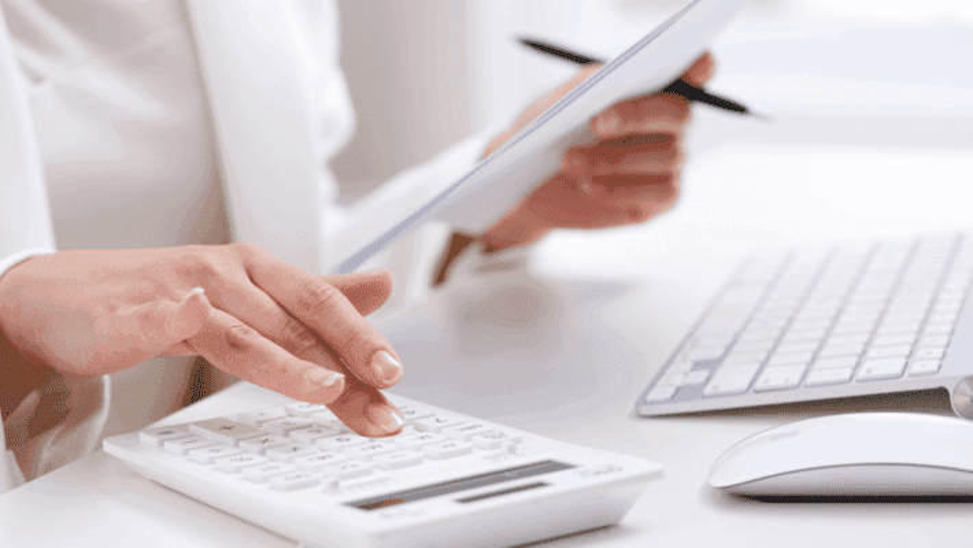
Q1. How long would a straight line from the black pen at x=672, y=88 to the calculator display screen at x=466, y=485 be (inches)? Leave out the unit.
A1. 14.3

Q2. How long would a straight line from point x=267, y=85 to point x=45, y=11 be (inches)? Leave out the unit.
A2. 5.2

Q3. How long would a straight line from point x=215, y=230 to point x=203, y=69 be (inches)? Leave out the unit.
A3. 3.7

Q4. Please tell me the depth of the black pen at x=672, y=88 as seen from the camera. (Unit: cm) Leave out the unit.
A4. 73.6

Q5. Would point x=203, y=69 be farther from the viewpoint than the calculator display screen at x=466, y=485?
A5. Yes

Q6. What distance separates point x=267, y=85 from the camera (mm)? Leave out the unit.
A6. 811

